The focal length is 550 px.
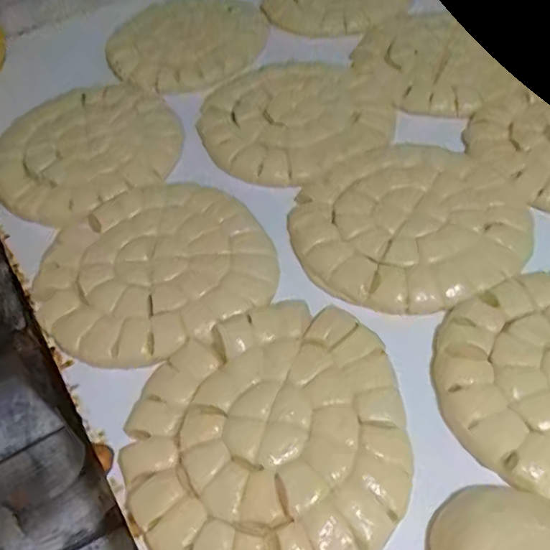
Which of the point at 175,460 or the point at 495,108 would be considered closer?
the point at 175,460

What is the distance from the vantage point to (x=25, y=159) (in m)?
0.830

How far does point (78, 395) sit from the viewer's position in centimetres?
65.9

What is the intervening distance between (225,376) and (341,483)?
0.176 m

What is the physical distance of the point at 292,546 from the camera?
537 millimetres

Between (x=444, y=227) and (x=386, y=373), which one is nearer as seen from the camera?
(x=386, y=373)

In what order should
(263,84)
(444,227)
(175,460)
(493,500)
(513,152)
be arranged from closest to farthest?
(493,500) < (175,460) < (444,227) < (513,152) < (263,84)

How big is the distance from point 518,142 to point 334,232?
0.337 meters

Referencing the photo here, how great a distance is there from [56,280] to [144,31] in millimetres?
570

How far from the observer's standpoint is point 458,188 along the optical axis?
0.792 metres

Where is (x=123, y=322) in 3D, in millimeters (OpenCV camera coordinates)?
(-189, 59, 684)

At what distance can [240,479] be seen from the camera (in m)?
0.572

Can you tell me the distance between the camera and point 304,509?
0.555 m

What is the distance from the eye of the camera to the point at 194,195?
2.613 feet

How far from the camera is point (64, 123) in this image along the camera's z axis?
0.870 metres

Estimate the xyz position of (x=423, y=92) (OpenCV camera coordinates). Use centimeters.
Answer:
(24.8, -30.5, 92.1)

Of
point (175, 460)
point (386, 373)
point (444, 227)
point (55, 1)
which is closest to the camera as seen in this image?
point (175, 460)

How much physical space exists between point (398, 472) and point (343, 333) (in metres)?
0.168

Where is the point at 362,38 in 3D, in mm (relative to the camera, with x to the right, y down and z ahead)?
(162, -439, 1021)

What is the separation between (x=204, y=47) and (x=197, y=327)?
1.910 ft

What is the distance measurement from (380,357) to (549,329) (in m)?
0.208

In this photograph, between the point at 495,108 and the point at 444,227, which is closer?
the point at 444,227

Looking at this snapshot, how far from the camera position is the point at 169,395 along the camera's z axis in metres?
0.629
